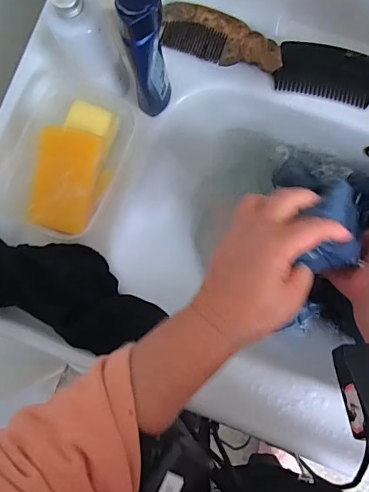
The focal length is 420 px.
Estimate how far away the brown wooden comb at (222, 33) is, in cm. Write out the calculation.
Opposite edges: (162, 21), (282, 61)
Actual size ≈ 14.2 cm
Apparent size = √((282 − 162)² + (61 − 21)²) = 126 px
Distance from the camera = focal length × actual size / apparent size = 420 × 14.2 / 126 = 47.3 cm
